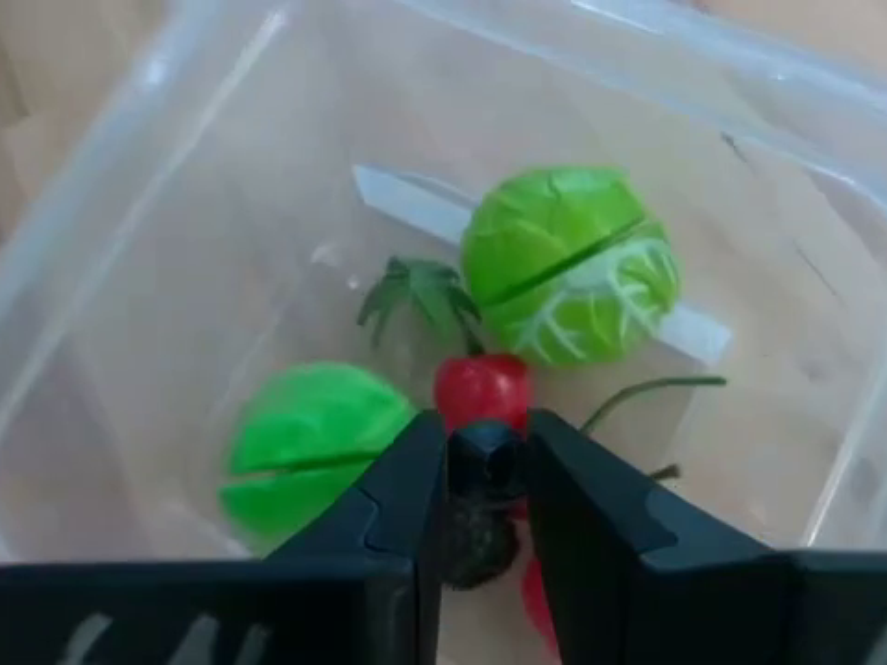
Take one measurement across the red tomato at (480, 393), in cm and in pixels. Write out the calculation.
Physical size ~ 2.3 cm
Endpoints: (435, 393), (531, 393)
Size in the image = 531 - 435 = 96 px
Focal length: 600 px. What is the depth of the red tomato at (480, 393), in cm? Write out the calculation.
Depth = focal length * physical size / size in the image = 600 * 2.3 / 96 = 14.4 cm
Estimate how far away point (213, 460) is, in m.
0.178
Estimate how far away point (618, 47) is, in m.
0.196
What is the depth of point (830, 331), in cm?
16.5
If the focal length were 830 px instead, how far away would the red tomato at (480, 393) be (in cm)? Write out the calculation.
Depth = focal length * physical size / size in the image = 830 * 2.3 / 96 = 19.9 cm
